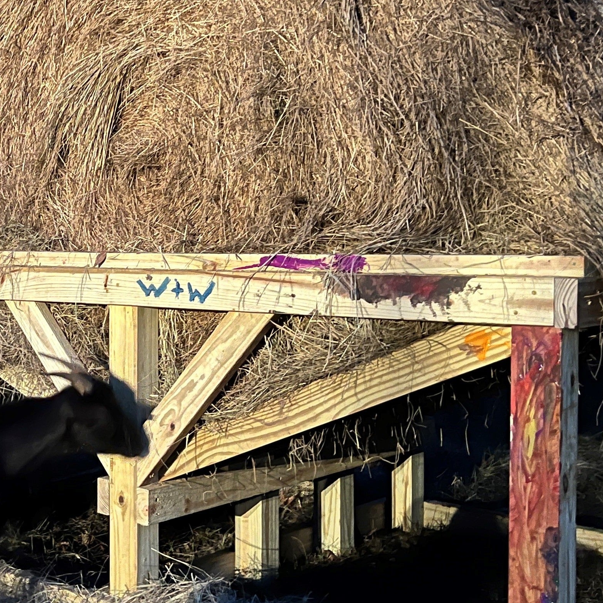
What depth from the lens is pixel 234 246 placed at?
4.85 metres

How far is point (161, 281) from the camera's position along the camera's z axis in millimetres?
4789

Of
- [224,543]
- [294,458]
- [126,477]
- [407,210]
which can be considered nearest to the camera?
[407,210]

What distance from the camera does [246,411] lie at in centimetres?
513

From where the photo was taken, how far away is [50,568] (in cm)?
636

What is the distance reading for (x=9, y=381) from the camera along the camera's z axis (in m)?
6.27

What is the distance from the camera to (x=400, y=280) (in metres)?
4.10

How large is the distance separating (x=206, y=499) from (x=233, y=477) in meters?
0.27

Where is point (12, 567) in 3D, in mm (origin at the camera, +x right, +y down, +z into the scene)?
(-1598, 1468, 5796)

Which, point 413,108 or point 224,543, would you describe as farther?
point 224,543

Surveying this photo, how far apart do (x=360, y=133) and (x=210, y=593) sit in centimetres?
225

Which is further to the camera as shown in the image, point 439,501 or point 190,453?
point 439,501

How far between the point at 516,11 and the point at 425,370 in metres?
1.64

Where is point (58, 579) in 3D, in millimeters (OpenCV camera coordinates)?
(-1413, 1614, 6130)

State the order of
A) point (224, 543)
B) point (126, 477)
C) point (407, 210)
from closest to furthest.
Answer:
point (407, 210), point (126, 477), point (224, 543)

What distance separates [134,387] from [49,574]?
1942mm

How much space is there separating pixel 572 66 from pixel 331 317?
1528mm

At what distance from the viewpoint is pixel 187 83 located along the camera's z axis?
5.12m

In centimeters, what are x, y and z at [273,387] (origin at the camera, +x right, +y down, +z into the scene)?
(-13, 40, 498)

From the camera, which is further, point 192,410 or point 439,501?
point 439,501

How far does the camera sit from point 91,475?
8343mm

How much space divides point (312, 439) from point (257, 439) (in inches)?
46.5

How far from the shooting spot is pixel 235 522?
6.71 meters
